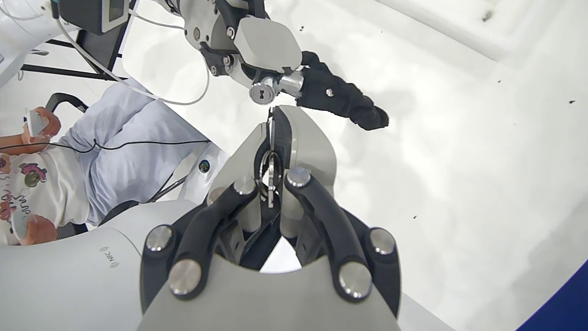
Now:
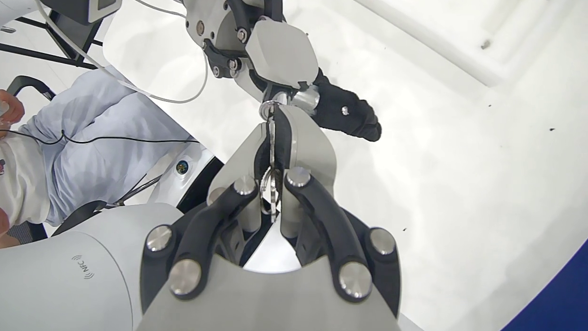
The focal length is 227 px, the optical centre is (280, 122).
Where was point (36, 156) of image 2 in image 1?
[74, 164]
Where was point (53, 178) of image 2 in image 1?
[90, 182]
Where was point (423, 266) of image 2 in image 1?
[438, 255]
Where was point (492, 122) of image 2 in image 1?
[503, 99]
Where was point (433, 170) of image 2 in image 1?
[442, 154]
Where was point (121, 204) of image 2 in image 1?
[152, 202]
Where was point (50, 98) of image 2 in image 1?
[84, 110]
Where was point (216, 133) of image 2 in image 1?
[229, 132]
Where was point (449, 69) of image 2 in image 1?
[452, 47]
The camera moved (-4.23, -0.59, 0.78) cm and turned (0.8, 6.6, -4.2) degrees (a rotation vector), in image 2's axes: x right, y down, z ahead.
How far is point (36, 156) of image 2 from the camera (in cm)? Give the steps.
Match in image 1: (74, 164)
Lens distortion: too large to triangulate
Estimated depth ≈ 59.4 cm
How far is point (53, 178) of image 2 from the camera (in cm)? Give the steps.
Match in image 1: (90, 182)
Lens distortion: too large to triangulate
Estimated depth ≈ 63.1 cm
